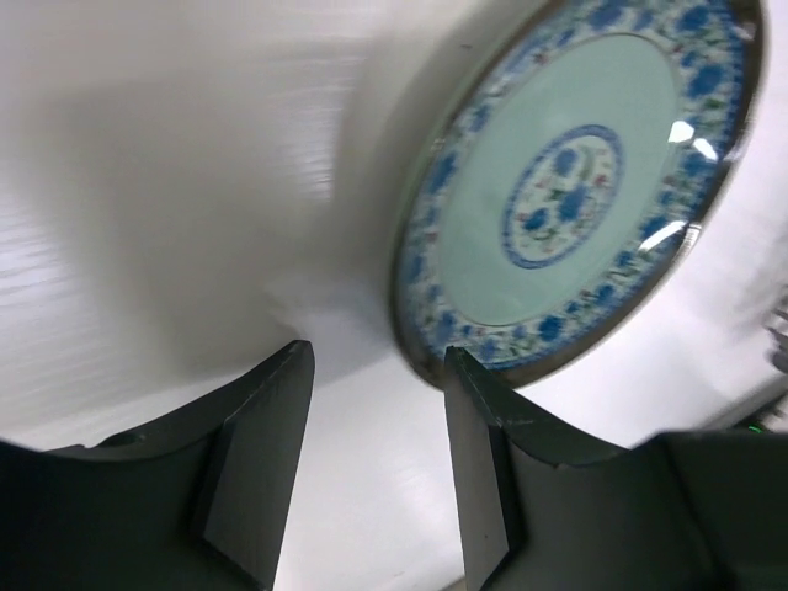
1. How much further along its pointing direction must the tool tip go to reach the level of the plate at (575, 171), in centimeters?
Close to 5 cm.
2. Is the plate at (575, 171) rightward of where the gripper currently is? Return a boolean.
true
